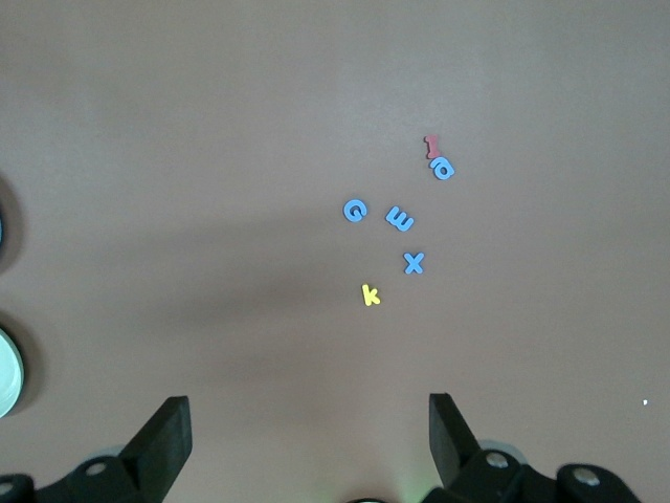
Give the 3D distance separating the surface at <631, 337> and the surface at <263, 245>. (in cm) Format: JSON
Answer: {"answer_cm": 59.4}
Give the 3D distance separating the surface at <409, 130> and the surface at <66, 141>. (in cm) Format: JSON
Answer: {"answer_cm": 48.8}
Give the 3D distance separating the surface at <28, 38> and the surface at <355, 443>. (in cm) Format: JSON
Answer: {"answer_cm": 76.8}
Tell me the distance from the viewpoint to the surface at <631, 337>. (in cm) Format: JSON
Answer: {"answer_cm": 63.4}
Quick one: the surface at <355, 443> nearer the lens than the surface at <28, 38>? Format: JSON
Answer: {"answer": false}
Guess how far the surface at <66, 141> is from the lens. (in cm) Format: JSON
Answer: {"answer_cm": 57.2}
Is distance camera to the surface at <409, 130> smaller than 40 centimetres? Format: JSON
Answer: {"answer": false}
